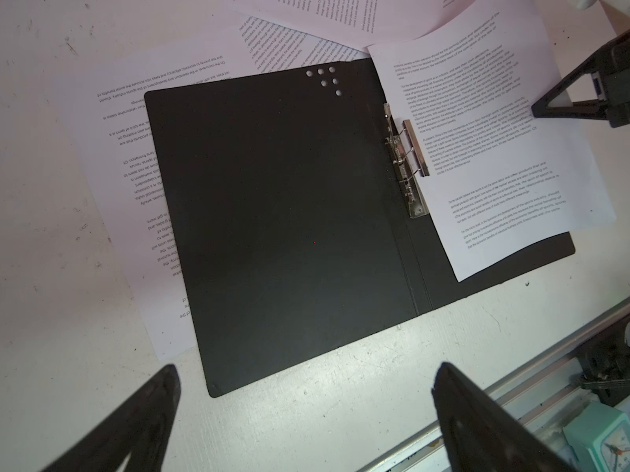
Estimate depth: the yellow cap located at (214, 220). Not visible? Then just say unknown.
unknown
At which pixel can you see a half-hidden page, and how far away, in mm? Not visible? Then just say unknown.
(120, 164), 265 millimetres
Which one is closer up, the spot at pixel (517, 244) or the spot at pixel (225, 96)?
the spot at pixel (225, 96)
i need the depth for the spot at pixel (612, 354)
348 millimetres
